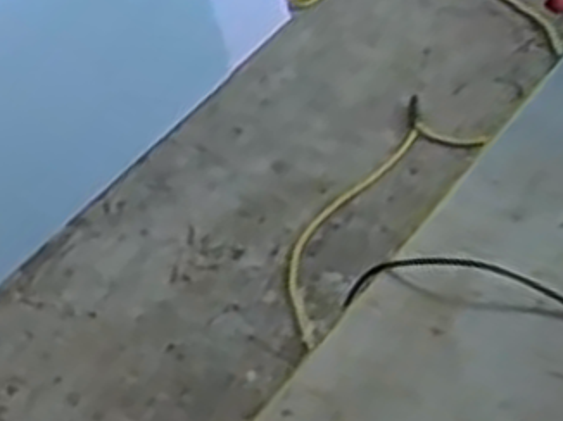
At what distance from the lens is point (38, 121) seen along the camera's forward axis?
1.852 metres

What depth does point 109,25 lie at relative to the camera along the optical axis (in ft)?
5.880

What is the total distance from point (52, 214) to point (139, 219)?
269 mm

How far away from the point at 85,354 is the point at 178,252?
18.2 cm

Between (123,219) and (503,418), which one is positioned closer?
(503,418)

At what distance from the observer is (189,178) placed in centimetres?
176.3

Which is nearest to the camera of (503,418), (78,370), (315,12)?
(503,418)

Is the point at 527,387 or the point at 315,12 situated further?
the point at 315,12

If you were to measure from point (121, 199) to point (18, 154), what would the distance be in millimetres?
244

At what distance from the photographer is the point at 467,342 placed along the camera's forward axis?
0.570 m

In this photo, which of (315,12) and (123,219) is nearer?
(123,219)

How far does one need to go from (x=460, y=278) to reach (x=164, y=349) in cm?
100.3

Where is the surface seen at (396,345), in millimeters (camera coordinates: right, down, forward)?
(48, 57, 569)

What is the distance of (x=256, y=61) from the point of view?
1897 mm

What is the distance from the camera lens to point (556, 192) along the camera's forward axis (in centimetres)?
64.7

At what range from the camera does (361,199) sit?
171.2 centimetres

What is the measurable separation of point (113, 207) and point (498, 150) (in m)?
1.080

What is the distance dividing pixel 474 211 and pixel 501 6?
4.585 feet

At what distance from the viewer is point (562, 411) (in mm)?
544

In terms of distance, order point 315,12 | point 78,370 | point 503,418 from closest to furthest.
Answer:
point 503,418
point 78,370
point 315,12

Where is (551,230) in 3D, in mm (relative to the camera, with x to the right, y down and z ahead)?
(125, 9, 631)

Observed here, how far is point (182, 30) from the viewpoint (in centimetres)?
181.6

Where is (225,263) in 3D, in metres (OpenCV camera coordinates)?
(-0.068, 0.064, 1.647)
